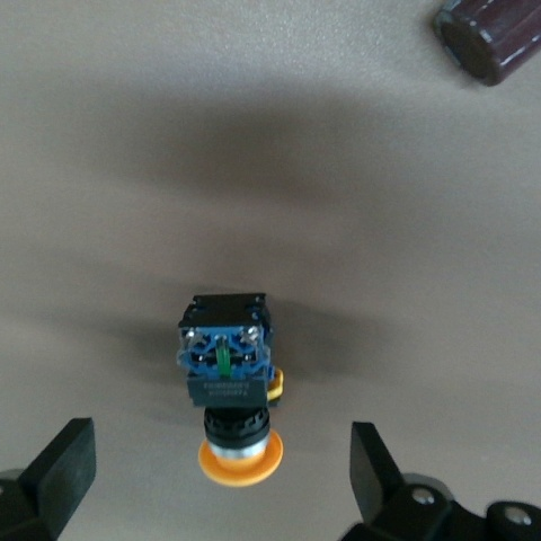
### Is the yellow button at x=228, y=389 less than 3.8 cm from where the fingers end? (Y/N)
Y

